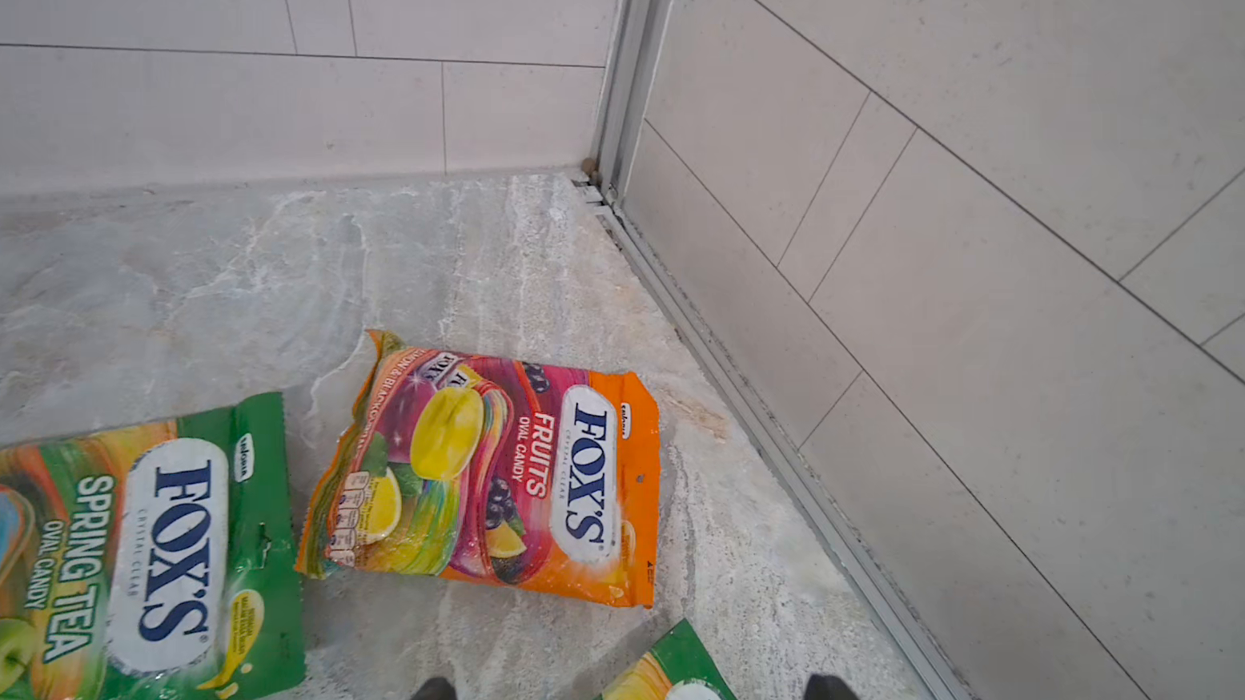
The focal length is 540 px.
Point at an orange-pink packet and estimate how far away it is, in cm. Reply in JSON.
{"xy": [493, 473], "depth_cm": 25.9}
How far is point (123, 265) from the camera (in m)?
0.32
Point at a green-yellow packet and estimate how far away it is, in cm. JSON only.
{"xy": [97, 589], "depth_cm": 20.0}
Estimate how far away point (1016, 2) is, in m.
0.24
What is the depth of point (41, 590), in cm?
19.3
